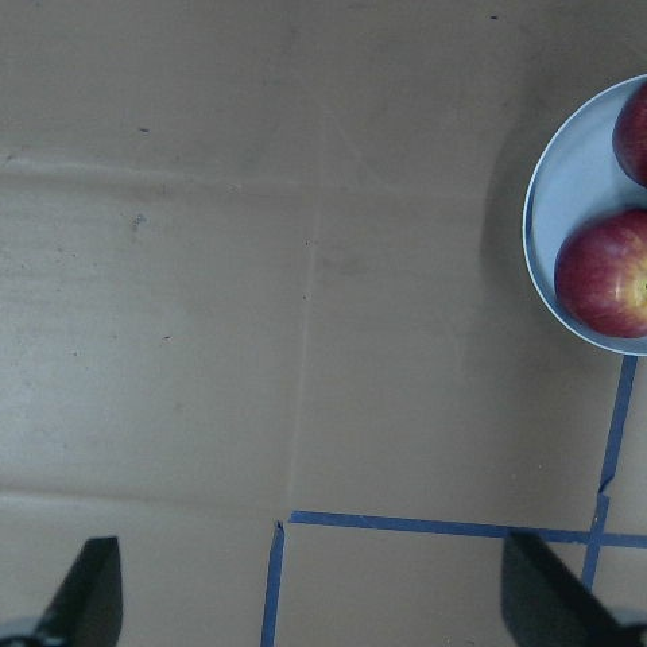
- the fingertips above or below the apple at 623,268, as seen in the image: below
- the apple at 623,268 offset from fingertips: right 196 mm, up 69 mm, forward 212 mm
